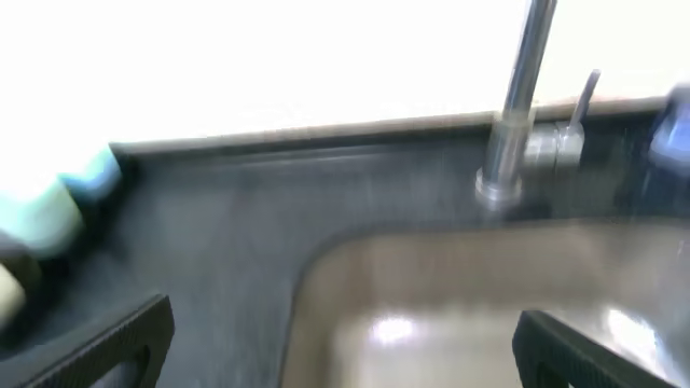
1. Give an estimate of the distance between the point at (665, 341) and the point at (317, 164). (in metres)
0.429 m or so.
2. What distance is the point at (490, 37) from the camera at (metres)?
Depth: 0.394 m.
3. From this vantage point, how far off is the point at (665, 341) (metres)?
Estimated at 0.355 m.
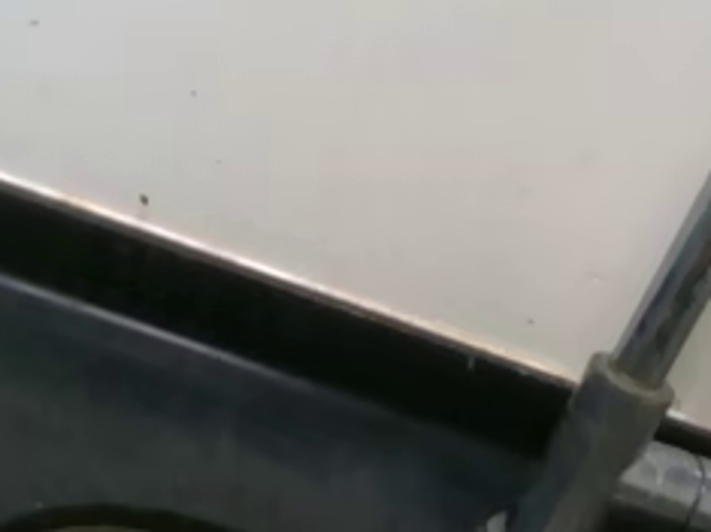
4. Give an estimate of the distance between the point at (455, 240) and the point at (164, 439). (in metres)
0.178 m or so.
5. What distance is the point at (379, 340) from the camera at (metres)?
Depth: 0.509 m.
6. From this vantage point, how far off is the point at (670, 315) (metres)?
Estimated at 0.392 m.
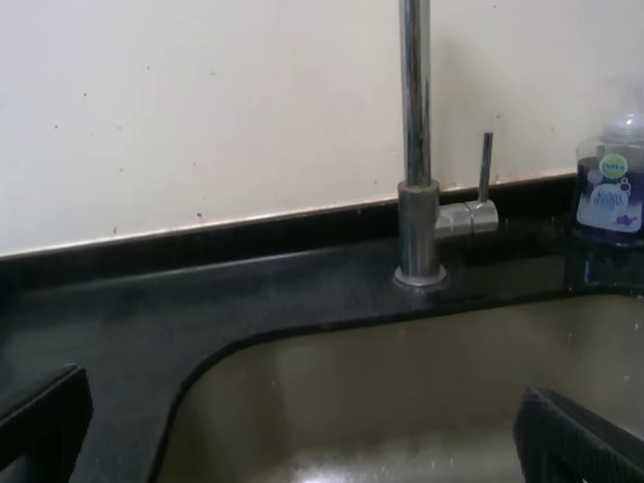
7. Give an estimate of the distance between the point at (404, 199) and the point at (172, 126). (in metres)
0.256 m or so.
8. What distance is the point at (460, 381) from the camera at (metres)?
Depth: 0.403 m.
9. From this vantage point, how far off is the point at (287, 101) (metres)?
Estimated at 0.461 m.
